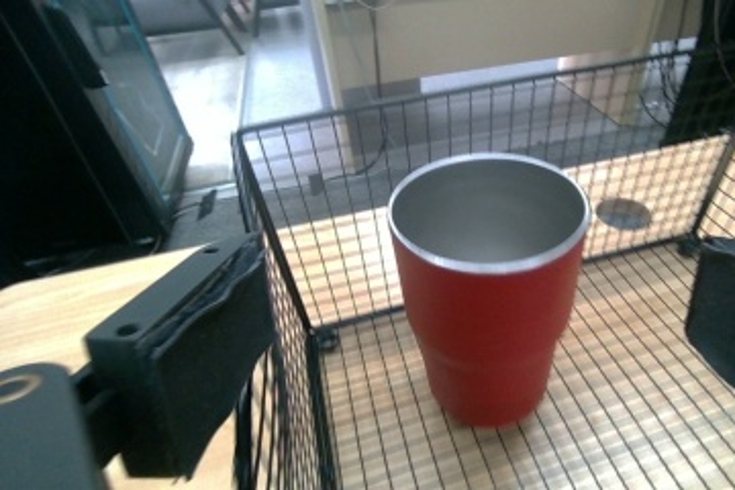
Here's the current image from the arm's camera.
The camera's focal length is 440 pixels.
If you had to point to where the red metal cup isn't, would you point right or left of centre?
Left
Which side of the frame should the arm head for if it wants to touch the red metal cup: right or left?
Right
